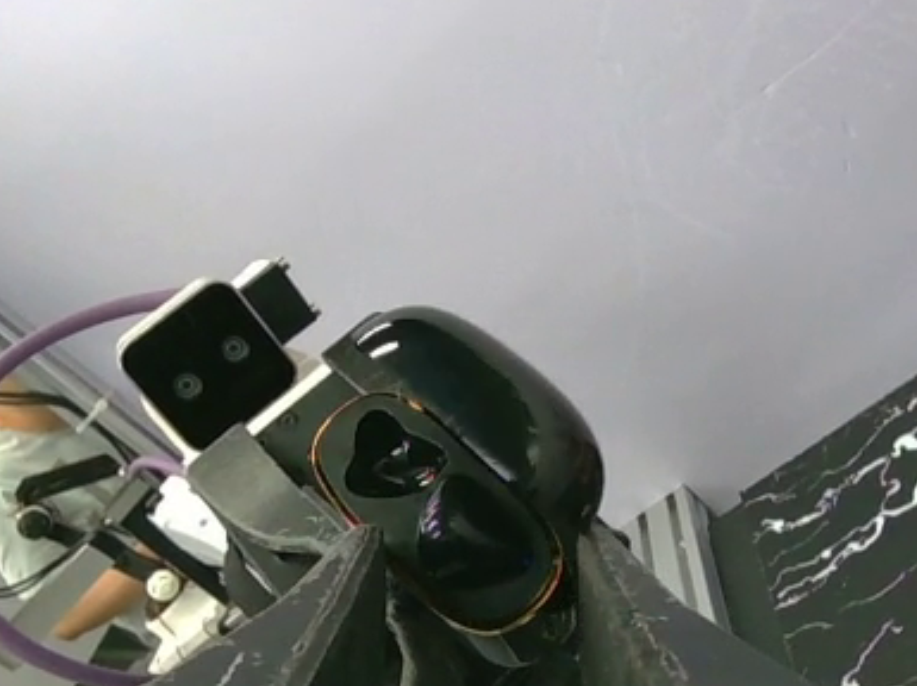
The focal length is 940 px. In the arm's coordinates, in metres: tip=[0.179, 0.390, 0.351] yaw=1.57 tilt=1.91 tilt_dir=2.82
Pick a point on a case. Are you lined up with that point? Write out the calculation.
Case: at (429, 470)
Going straight down, the gripper lands at: (476, 548)
Offset right in the picture ~ 0.001 m
Offset up in the picture ~ 0.006 m
Picture right, in the arm's axes = (cos(yaw), sin(yaw)) = (cos(1.57), sin(1.57)) = (0.001, 1.000)
Picture up, in the arm's axes = (-sin(yaw), cos(yaw)) = (-1.000, 0.001)
Move = offset right * picture right + offset up * picture up = 0.001 * (0.001, 1.000) + 0.006 * (-1.000, 0.001) = (-0.006, 0.001) m
Target = tip + move = (0.179, 0.390) + (-0.006, 0.001) = (0.173, 0.391) m
Length of the move = sqrt((-0.006)**2 + 0.001**2) = 0.006 m
Lined up (within 0.02 m)? 0.006 < 0.02, so yes
